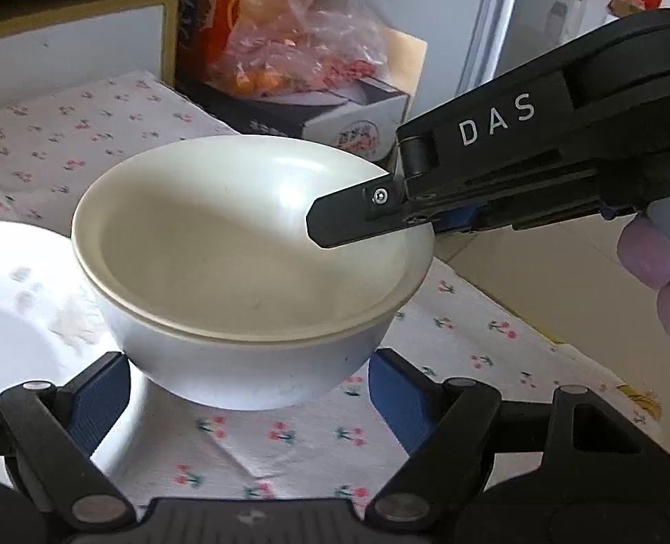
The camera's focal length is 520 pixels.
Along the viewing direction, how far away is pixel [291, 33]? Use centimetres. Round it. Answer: 67 cm.
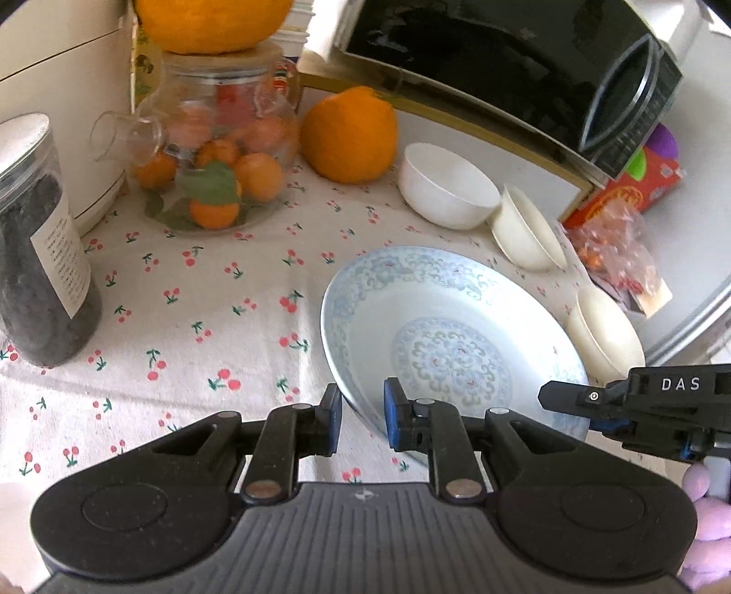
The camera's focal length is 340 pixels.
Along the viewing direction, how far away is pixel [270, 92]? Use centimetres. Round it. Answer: 20 cm.
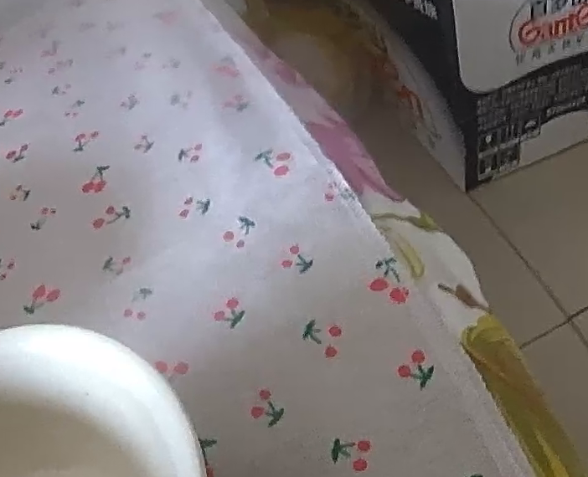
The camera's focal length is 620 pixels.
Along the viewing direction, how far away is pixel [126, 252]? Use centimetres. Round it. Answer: 25 cm.
